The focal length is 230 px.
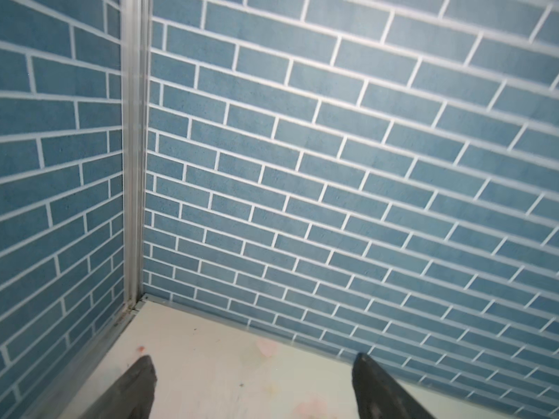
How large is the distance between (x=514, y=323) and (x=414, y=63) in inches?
21.47

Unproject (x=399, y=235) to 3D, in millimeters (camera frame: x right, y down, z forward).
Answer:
(233, 52, 498)

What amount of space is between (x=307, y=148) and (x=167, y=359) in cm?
47.8

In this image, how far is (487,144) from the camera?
1.434 ft

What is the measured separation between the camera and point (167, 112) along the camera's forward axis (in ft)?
1.44

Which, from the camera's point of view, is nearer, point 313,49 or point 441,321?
point 313,49

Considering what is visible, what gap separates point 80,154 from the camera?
0.33 metres

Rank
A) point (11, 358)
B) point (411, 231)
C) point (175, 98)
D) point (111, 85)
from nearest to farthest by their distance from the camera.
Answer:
point (11, 358) → point (111, 85) → point (175, 98) → point (411, 231)

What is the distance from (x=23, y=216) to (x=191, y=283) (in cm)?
36.6

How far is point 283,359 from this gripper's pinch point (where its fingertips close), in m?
0.52

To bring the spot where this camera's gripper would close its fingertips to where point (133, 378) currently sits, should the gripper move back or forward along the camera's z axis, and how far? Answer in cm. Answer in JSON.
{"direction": "back", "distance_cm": 1.9}

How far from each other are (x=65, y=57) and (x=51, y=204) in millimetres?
179

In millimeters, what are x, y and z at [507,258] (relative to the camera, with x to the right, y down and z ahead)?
(430, 90, 502)

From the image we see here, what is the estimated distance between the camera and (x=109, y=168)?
1.318ft

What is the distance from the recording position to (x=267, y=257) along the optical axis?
1.740 feet

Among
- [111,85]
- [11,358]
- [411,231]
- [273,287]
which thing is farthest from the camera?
[273,287]

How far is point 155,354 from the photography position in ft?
1.43

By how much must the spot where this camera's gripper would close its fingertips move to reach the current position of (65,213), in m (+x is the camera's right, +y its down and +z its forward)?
(-0.312, -0.054, 0.230)

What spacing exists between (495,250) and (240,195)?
500mm

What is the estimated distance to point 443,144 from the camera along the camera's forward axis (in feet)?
1.44

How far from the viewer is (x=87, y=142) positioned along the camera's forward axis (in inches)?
13.39

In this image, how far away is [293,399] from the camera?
456mm

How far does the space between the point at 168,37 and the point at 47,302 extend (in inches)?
17.63

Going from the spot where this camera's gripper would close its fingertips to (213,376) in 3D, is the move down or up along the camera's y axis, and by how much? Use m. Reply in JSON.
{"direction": "down", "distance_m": 0.258}

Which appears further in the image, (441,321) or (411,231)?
(441,321)

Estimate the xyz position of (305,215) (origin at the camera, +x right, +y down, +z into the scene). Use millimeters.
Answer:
(49, 15, 494)

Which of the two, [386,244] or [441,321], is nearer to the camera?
[386,244]
